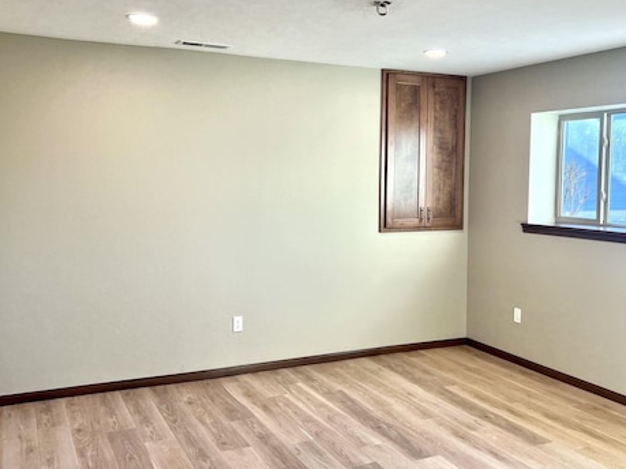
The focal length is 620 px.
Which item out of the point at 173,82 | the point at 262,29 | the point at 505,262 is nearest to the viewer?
the point at 262,29

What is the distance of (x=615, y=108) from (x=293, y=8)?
2.37m

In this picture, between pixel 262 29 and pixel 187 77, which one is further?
pixel 187 77

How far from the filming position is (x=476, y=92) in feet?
17.1

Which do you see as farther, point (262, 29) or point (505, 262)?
point (505, 262)

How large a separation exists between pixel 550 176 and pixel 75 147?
345 cm

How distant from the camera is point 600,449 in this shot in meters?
3.35

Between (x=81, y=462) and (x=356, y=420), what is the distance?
60.2 inches

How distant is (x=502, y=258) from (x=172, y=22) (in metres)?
3.14

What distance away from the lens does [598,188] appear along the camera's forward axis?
171 inches

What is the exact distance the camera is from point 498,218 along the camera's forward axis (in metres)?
5.06

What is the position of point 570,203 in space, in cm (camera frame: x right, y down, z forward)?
(197, -23, 466)

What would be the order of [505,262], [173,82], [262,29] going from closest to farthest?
[262,29] < [173,82] < [505,262]

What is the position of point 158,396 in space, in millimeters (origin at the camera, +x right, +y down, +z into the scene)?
(-1012, 1063, 4201)

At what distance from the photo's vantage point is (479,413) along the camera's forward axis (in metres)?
3.88

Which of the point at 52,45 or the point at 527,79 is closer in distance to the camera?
the point at 52,45

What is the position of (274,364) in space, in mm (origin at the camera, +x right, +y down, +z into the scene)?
(-285, 985, 4778)

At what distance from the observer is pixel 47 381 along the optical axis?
4.13 m

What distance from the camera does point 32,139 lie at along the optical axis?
13.0 feet

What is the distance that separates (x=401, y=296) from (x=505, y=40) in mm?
2290

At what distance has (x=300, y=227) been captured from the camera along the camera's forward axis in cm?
476

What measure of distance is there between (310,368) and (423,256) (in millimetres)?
1339

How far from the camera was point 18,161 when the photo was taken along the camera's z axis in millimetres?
3934
